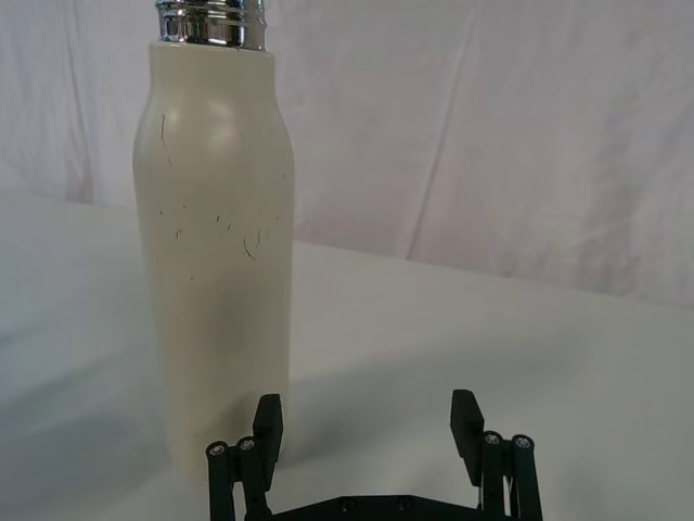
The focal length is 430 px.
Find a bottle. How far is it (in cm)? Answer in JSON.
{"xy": [213, 160], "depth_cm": 15.3}
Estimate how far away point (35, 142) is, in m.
0.673
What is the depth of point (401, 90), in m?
0.497
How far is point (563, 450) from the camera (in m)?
0.259
